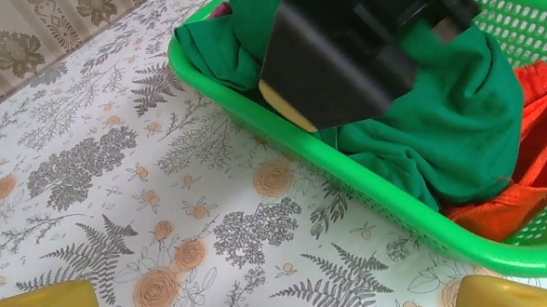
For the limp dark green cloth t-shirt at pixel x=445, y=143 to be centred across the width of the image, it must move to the left.
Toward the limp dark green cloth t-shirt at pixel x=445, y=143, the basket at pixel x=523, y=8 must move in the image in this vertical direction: down.
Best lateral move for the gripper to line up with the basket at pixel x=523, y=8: right.
